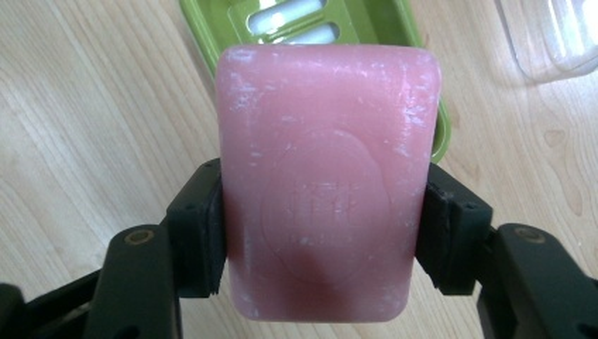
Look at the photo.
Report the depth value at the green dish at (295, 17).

15 cm.

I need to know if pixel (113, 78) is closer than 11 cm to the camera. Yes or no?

No

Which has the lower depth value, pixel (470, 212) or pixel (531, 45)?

Pixel (470, 212) is in front.

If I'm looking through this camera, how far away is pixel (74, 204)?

16 cm or so.

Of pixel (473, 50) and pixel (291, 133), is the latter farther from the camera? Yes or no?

No

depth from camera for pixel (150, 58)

15 cm, roughly.

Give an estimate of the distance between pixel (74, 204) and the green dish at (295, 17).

Somewhere around 15 cm.

